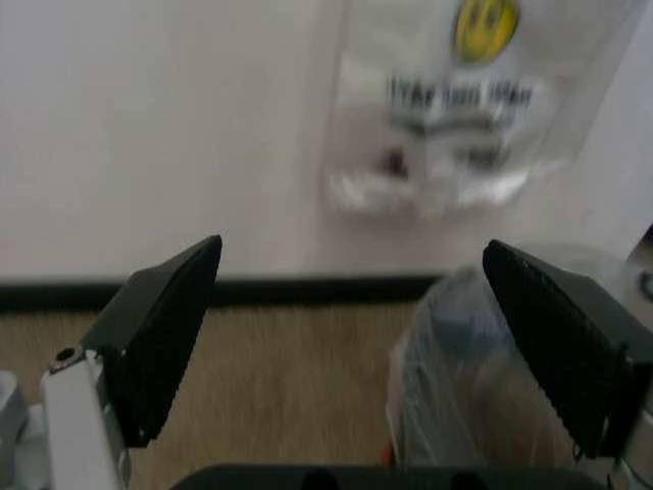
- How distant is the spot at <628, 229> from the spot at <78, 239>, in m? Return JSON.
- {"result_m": 0.950}
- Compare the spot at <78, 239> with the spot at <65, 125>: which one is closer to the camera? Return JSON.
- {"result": "spot at <65, 125>"}
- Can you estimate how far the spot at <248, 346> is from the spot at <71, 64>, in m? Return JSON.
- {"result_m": 0.331}
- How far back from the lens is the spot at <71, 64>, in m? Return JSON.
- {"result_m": 0.337}
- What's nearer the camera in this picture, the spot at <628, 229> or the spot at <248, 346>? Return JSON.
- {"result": "spot at <248, 346>"}
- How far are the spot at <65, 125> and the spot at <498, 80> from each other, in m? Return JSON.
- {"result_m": 0.501}
